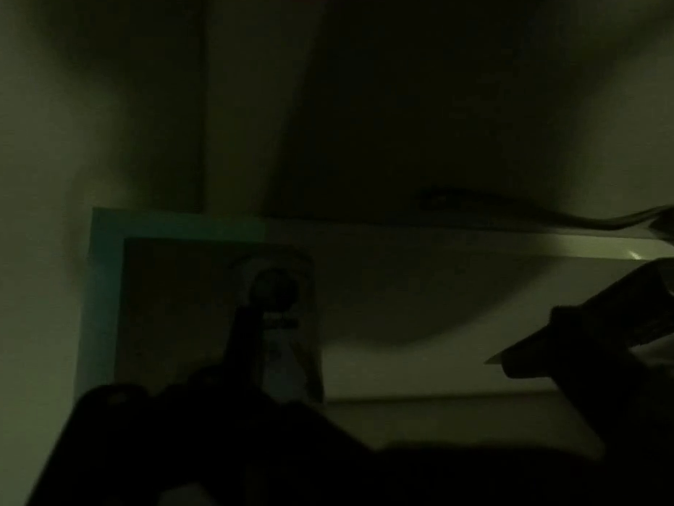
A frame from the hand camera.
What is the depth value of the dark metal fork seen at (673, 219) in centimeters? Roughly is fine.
Approx. 28 centimeters.
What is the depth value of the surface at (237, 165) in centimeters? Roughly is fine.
Approx. 21 centimeters.
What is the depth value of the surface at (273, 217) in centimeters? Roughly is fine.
Approx. 24 centimeters.
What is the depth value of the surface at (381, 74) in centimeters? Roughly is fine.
Approx. 17 centimeters.
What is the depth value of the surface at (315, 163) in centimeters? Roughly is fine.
Approx. 21 centimeters.
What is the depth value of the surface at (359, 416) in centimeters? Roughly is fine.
Approx. 62 centimeters.
